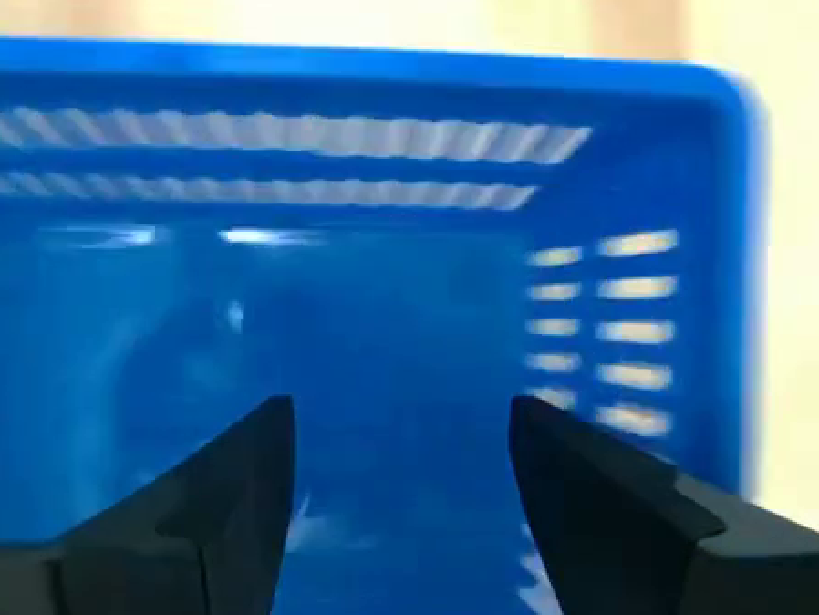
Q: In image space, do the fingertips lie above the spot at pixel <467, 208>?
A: no
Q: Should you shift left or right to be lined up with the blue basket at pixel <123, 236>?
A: left
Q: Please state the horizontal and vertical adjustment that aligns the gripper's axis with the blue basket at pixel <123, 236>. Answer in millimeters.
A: 61 mm left and 27 mm up
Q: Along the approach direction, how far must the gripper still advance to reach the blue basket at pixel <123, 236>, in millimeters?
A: approx. 30 mm
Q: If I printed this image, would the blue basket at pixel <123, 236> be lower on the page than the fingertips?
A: no
